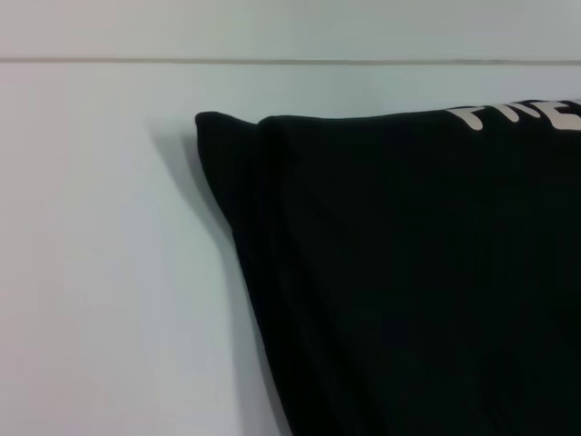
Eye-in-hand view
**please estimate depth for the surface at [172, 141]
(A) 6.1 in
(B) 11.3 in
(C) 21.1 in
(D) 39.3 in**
(B) 11.3 in

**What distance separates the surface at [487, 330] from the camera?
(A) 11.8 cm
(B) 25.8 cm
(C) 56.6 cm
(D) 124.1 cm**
(B) 25.8 cm

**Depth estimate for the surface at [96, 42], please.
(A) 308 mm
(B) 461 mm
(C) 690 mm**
(A) 308 mm

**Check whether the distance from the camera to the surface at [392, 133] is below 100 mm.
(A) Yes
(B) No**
(B) No

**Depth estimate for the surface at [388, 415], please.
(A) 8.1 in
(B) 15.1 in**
(A) 8.1 in

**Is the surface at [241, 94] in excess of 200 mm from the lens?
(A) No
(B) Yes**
(B) Yes

